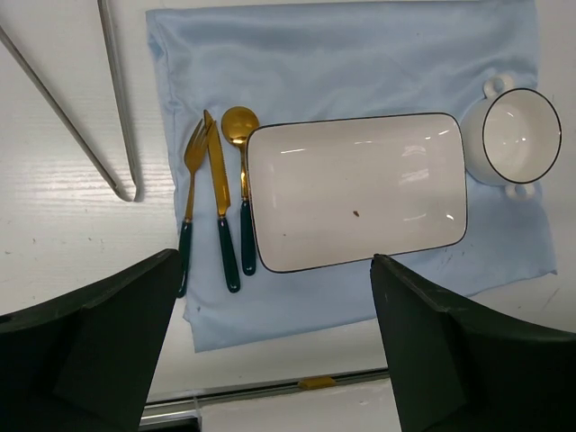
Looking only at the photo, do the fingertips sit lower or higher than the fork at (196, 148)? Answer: lower
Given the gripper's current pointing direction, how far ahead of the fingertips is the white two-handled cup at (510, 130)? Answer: 28.3 centimeters
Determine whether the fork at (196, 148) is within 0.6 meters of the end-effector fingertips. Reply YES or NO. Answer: YES
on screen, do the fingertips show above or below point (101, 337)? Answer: above
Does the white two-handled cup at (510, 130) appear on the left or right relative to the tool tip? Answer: right
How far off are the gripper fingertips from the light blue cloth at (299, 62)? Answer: 30.4 centimeters
